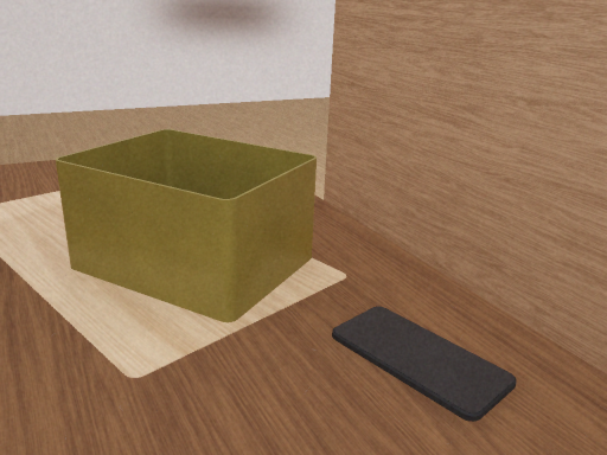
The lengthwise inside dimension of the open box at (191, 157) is 225 mm.
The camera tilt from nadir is 67 deg.
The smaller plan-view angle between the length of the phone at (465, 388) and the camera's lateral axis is 47 deg.
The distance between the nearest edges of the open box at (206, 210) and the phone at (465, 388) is 92 mm.
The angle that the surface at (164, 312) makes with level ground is 0 deg.
